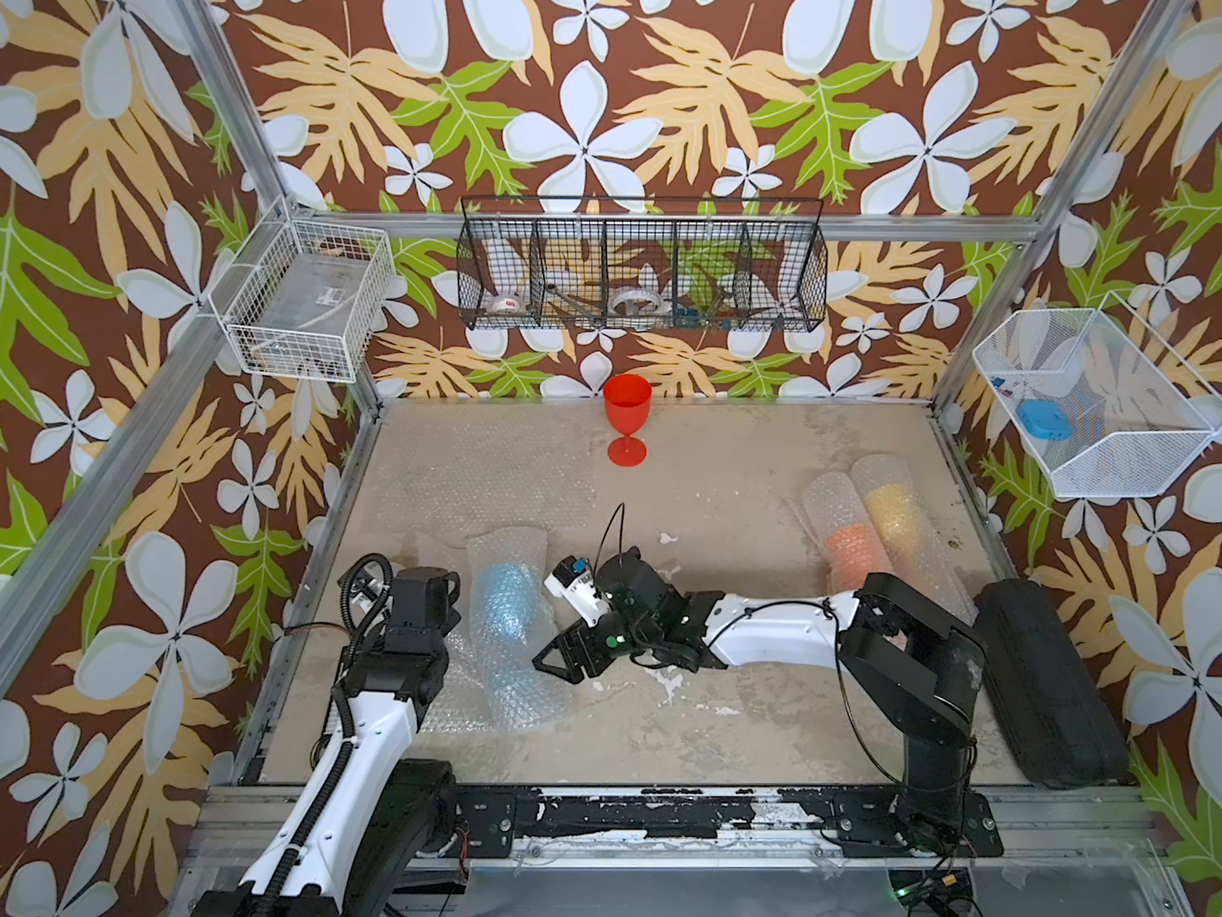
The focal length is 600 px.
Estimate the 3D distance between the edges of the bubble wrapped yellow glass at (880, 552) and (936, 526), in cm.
9.5
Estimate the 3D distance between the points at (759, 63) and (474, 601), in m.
0.834
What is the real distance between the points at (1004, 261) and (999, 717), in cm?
73.5
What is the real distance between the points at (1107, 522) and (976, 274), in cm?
46.7
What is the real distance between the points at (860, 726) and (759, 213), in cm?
78.5
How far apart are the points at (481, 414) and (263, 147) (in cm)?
55.2
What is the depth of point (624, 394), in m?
1.019
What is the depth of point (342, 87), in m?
0.812
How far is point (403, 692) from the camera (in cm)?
56.9
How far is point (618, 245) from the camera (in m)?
0.971
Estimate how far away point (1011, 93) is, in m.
0.813
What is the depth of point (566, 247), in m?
0.958
